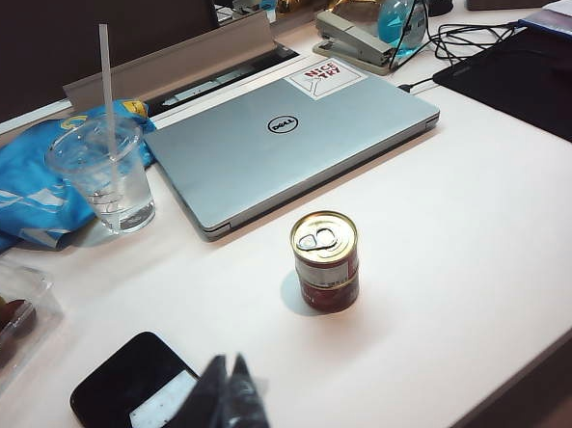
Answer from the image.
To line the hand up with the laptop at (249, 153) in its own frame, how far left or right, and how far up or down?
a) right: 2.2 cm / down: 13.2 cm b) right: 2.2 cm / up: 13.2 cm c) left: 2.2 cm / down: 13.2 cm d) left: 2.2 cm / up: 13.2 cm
c
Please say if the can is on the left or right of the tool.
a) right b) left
a
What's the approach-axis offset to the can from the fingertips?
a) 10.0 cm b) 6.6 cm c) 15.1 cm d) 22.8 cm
d
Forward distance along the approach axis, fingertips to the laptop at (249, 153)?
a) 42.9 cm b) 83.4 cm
a
